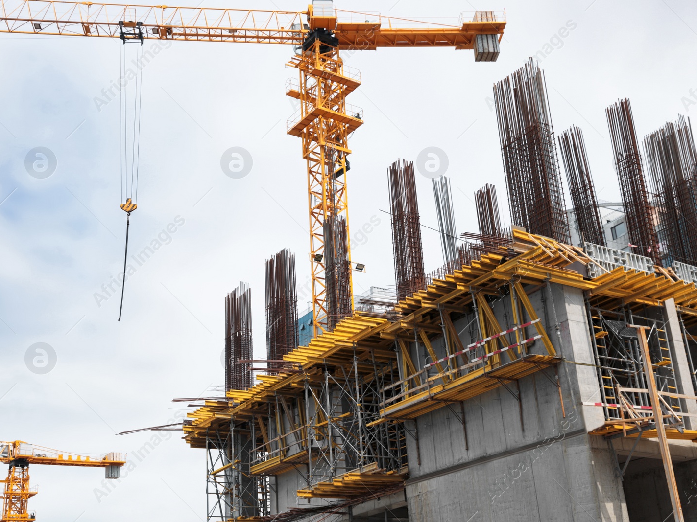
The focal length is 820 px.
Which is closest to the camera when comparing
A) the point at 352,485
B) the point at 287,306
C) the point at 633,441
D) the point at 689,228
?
the point at 633,441

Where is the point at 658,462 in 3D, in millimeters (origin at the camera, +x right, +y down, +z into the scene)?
(10998, 7143, 29356)

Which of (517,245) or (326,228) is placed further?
(326,228)

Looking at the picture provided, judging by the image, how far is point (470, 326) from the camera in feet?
96.4

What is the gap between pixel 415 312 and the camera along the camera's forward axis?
1170 inches

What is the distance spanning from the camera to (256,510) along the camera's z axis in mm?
41523

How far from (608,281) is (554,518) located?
772cm

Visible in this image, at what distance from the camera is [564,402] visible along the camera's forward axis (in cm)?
2544

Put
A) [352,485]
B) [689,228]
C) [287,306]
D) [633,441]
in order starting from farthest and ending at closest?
[287,306] > [689,228] > [352,485] > [633,441]

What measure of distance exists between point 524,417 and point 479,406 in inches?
80.2

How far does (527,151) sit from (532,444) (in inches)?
460

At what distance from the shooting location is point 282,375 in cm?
3683

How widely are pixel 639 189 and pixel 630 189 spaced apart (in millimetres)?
424

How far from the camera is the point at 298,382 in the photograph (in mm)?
36031

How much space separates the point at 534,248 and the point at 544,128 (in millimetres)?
7923

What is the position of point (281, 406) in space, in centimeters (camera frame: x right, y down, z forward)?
(-328, 713, 4011)

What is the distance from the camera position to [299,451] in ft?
121

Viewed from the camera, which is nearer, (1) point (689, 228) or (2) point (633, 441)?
(2) point (633, 441)

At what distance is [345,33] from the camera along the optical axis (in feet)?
181

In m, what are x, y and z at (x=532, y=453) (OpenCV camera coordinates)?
(5.77, 6.05, 25.86)

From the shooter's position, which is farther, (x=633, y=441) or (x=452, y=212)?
(x=452, y=212)

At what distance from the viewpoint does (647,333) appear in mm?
29334

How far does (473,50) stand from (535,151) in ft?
82.5
